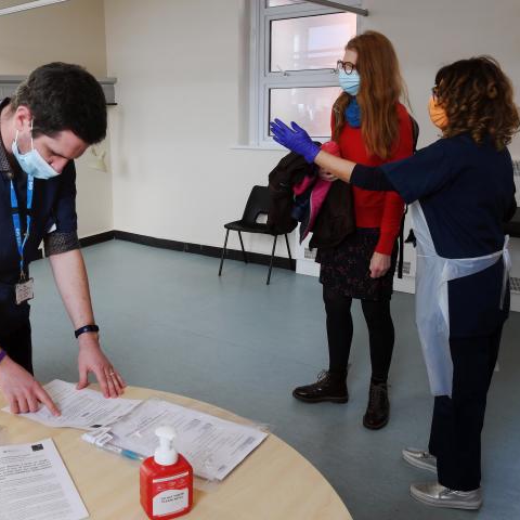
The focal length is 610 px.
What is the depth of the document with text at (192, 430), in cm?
126.5
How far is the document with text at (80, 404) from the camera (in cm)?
138.9
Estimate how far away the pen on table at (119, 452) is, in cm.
121.0
